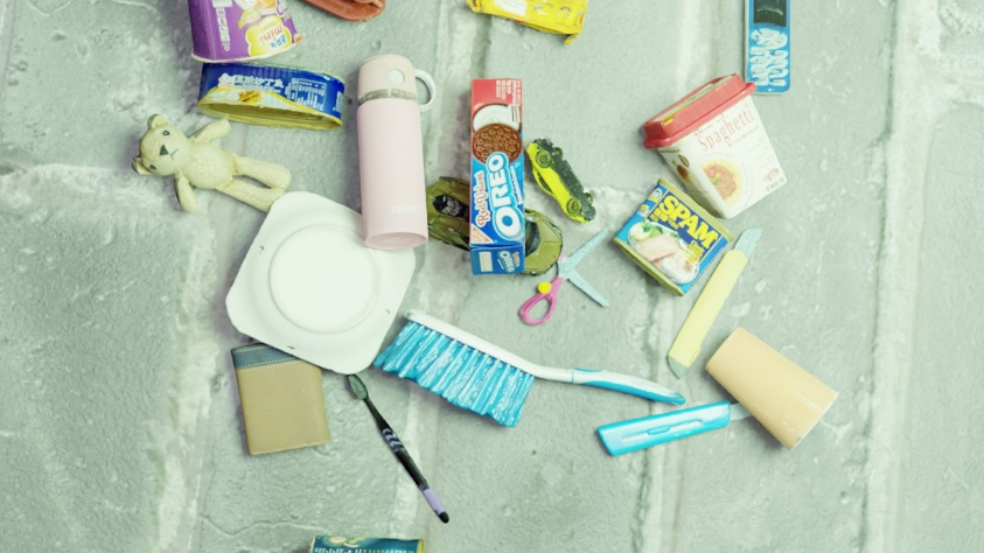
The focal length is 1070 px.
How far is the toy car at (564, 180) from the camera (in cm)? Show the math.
Edges: (532, 140), (587, 223)
Real size across the line of sight: about 10.6 cm
Size in the image = sqrt((587 - 532)^2 + (223 - 140)^2) = 100 px
Distance from the camera = focal length * real size / size in the image = 1070 * 10.6 / 100 = 113.4 cm
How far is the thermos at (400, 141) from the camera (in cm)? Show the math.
Edges: (398, 54), (390, 250)
Real size across the line of sight: about 20.3 cm
Size in the image = sqrt((398 - 390)^2 + (250 - 54)^2) = 196 px
Distance from the camera = focal length * real size / size in the image = 1070 * 20.3 / 196 = 110.8 cm
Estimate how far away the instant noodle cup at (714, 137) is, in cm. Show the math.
Edges: (686, 95), (756, 203)
Real size across the line of sight: about 13.5 cm
Size in the image = sqrt((756 - 686)^2 + (203 - 95)^2) = 129 px
Distance from the camera = focal length * real size / size in the image = 1070 * 13.5 / 129 = 112.0 cm
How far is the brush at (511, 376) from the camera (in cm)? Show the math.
Edges: (407, 320), (684, 402)
Real size across the line of sight: about 30.1 cm
Size in the image = sqrt((684 - 407)^2 + (402 - 320)^2) = 289 px
Distance from the camera = focal length * real size / size in the image = 1070 * 30.1 / 289 = 111.4 cm
